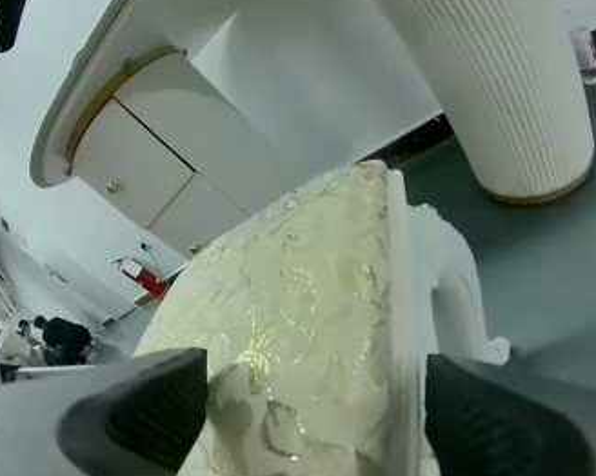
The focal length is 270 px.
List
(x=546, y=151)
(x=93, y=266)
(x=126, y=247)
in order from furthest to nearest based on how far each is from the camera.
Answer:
(x=93, y=266), (x=126, y=247), (x=546, y=151)

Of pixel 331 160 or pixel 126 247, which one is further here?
pixel 126 247

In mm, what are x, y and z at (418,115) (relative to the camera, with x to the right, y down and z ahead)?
(395, -399, 796)

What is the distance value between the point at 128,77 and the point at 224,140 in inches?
9.43

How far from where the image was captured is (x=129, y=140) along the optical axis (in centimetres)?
48.0

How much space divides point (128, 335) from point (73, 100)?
112.51 inches

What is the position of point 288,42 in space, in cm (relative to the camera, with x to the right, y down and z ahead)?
(-3.5, -59.6, 72.2)

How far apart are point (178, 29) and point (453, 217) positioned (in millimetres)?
798

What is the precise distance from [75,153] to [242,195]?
378 millimetres

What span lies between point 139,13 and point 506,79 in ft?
1.94

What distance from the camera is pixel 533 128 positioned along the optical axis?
0.36 m

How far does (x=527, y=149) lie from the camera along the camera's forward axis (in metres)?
0.40

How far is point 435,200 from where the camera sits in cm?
71.3

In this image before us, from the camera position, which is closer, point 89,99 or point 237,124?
point 89,99

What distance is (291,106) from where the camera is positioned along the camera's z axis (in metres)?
0.87

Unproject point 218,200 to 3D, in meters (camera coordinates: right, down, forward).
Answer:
(-0.171, -0.079, 0.579)

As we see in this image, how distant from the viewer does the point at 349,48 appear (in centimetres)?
69.9

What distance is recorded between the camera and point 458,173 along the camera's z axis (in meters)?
0.69

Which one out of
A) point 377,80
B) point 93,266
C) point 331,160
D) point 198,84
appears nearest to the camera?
point 198,84

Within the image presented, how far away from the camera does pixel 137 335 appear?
7.635 ft

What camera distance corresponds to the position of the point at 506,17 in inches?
10.06

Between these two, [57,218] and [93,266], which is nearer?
[57,218]

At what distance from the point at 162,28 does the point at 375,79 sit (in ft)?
2.00
